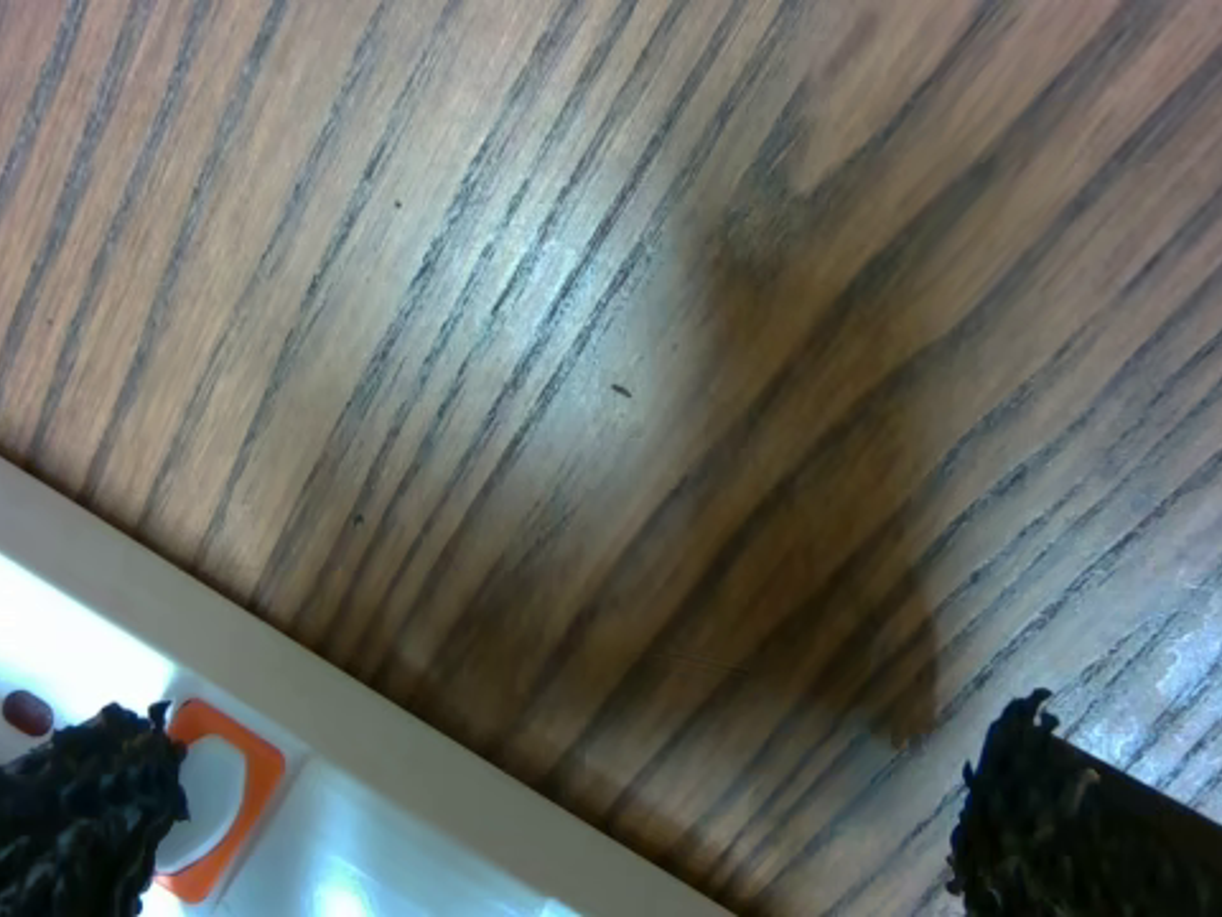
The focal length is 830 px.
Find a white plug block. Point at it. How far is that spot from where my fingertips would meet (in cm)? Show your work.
Where the fingertips would meet: at (577, 757), depth: about 9.5 cm
White plug block: at (215, 762), depth: about 10.4 cm
Ahead = object depth - fingertip depth = 10.4 - 9.5 = 0.9 cm
Right of the fingertips: about -4.6 cm
Down from the fingertips: about 0.4 cm
Straight-line distance = sqrt(ahead^2 + right^2 + down^2) = sqrt(0.9^2 + (-4.6)^2 + 0.4^2) = 4.7 cm
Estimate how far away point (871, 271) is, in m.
0.10
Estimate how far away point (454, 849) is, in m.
0.10
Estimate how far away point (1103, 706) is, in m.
0.10
